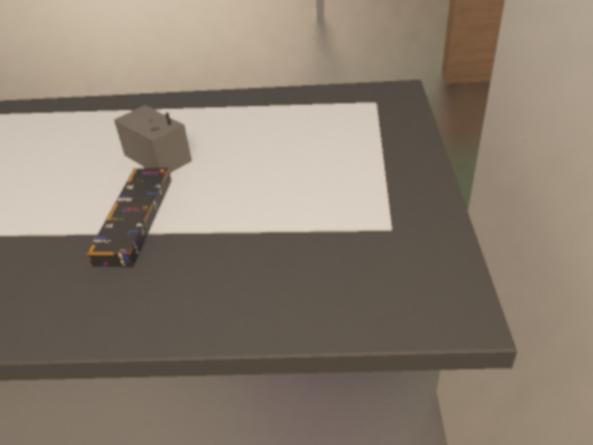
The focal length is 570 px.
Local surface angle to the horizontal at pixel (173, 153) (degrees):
90
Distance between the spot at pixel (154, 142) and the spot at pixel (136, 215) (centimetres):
11
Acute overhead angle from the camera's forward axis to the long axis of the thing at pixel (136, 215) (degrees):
8
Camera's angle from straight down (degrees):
52
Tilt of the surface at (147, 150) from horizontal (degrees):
89
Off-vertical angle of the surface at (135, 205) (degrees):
90
